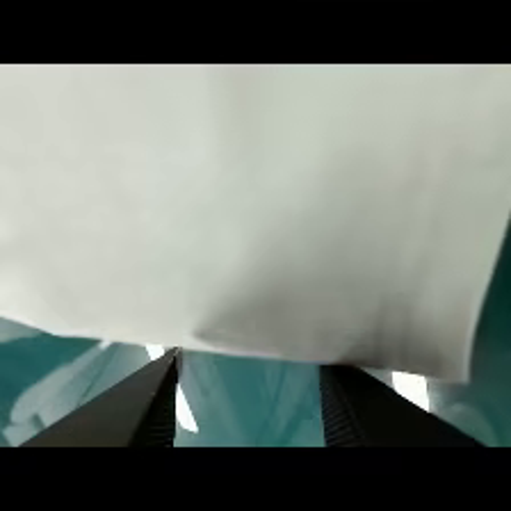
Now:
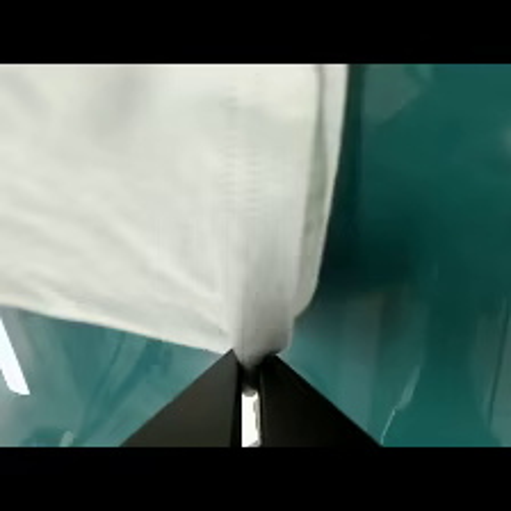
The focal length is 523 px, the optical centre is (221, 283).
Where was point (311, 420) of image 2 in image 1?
on the gripper
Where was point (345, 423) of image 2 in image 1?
on the gripper
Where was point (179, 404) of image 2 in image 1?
on the gripper
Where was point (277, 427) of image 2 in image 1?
on the gripper
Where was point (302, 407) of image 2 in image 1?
on the gripper
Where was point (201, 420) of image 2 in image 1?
on the gripper
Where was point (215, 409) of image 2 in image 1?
on the gripper
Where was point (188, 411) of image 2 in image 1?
on the gripper
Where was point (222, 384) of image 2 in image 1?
on the gripper
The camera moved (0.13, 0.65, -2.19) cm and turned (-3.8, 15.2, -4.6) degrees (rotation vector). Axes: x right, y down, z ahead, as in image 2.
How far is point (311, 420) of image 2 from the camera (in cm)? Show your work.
Same point in image 1: it moves with the camera, so can't triangulate
Depth by eye ≈ 11.4 cm
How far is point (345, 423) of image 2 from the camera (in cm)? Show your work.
Same point in image 1: it moves with the camera, so can't triangulate
Depth by eye ≈ 11.3 cm
